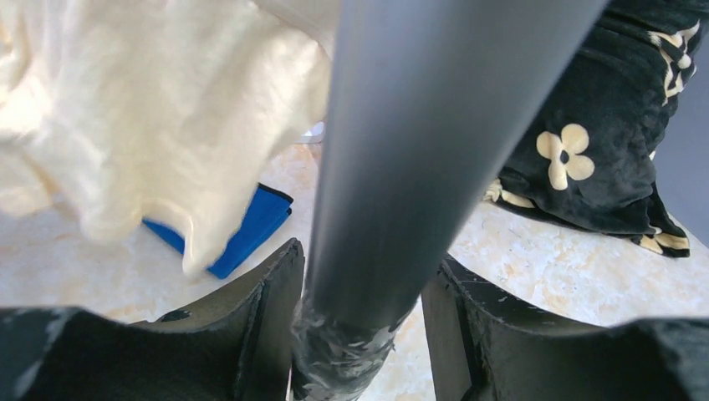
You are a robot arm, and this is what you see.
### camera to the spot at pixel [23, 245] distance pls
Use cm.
44 centimetres or so.

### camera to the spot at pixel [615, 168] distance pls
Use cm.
57 centimetres or so.

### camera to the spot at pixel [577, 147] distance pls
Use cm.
56 centimetres or so.

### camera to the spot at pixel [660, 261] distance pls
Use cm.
62 centimetres or so.

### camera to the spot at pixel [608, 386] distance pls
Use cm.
4 centimetres or so.

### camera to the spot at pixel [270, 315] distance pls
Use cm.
10 centimetres or so.

